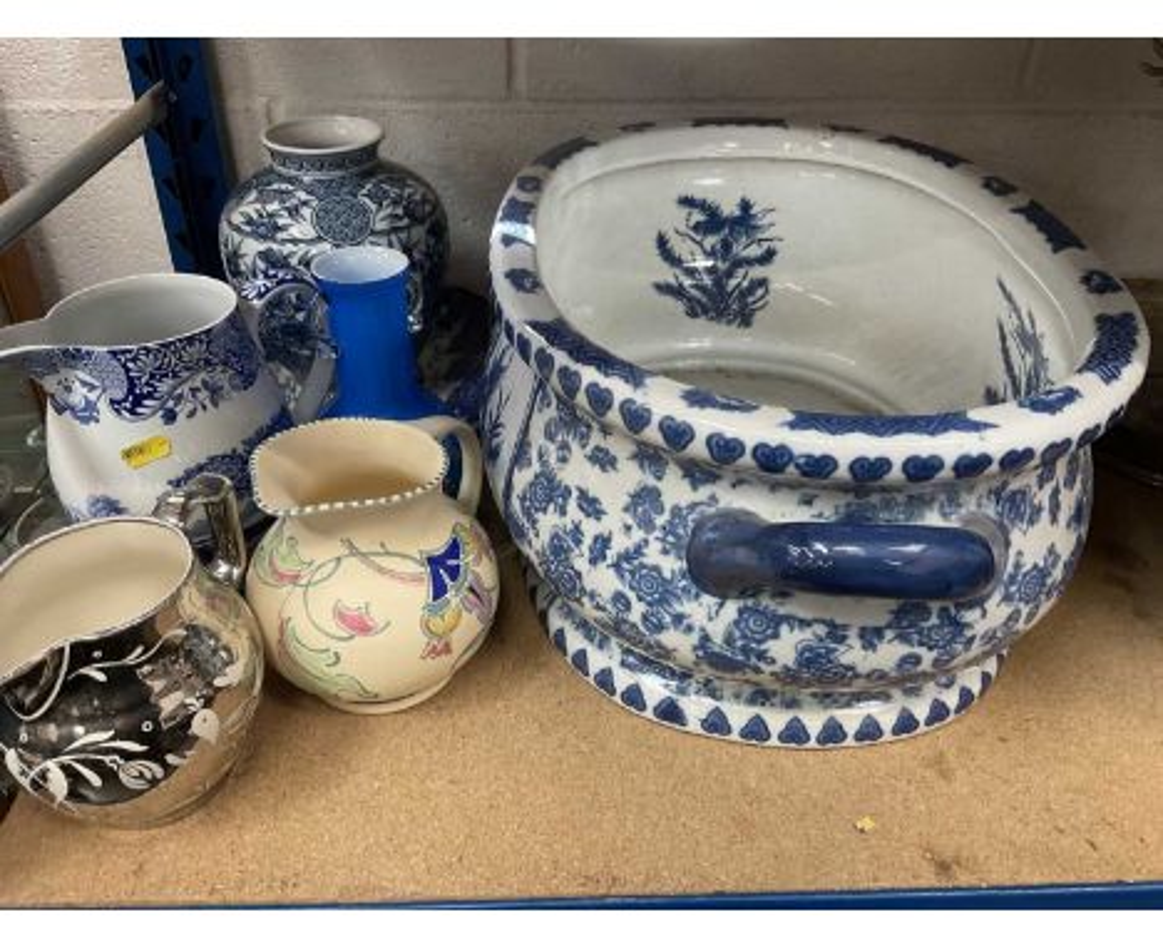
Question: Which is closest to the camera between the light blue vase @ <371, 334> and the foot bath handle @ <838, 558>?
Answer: The foot bath handle is closer.

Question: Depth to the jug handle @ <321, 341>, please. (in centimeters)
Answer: About 115.8 centimetres from the camera.

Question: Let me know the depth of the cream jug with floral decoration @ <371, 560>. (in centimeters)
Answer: The cream jug with floral decoration @ <371, 560> sits about 101.7 centimetres away.

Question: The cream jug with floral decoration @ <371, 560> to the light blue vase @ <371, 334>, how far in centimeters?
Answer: 16.8 centimetres

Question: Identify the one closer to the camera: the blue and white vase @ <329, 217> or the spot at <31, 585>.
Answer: The spot at <31, 585> sits closer.

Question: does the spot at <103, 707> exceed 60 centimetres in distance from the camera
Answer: yes

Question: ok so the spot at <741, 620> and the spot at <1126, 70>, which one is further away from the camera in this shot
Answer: the spot at <1126, 70>

